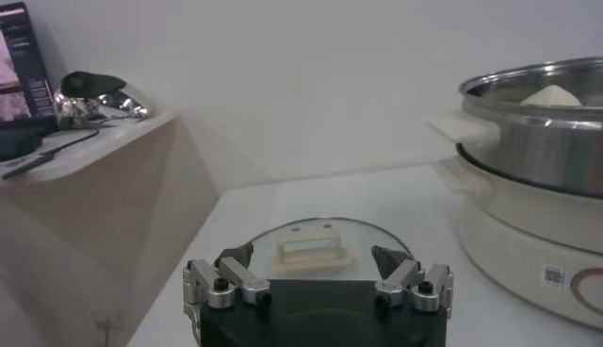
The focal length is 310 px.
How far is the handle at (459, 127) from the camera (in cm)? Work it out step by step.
Actual size ≈ 7.6 cm
Endpoints: (434, 118), (498, 141)
Size in pixels = √((498 - 434)² + (141 - 118)²) = 68 px
Distance = focal length × actual size / size in pixels = 310 × 7.6 / 68 = 34.6 cm
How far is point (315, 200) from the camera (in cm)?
63.1
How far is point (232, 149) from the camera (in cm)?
72.6
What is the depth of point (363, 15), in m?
0.598
